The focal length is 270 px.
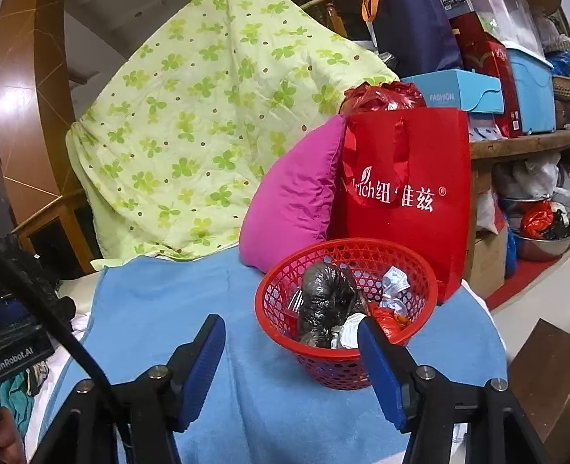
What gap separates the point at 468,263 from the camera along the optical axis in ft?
2.15

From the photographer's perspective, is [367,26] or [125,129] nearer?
[125,129]

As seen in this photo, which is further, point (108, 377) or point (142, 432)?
point (108, 377)

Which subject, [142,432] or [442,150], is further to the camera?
[442,150]

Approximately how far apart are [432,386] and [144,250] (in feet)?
4.01

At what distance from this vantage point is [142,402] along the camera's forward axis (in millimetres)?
59

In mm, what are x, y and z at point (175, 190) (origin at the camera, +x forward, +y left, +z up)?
(1120, 489, 188)

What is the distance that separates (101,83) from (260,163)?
387.8 cm

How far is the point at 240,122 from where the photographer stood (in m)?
1.07

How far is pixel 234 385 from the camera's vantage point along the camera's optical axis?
0.36 metres

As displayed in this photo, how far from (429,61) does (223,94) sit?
34.25 inches

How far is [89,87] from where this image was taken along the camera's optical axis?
288.6 cm

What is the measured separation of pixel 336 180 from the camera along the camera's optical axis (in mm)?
567

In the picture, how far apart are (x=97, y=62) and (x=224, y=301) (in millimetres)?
3993

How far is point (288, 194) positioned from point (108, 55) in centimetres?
391.1

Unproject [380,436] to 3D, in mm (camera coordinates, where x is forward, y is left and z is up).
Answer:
(255, -124, -262)

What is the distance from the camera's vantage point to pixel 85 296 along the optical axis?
31.27 inches

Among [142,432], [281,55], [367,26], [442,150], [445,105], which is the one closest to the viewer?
[142,432]

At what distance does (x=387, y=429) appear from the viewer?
260 millimetres

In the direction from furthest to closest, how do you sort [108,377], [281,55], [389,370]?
[281,55] → [108,377] → [389,370]

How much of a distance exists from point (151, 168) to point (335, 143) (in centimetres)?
92.0

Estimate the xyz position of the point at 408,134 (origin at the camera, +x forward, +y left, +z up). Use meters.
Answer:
(0.386, -0.202, 0.163)

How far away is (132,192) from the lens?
1.06 meters
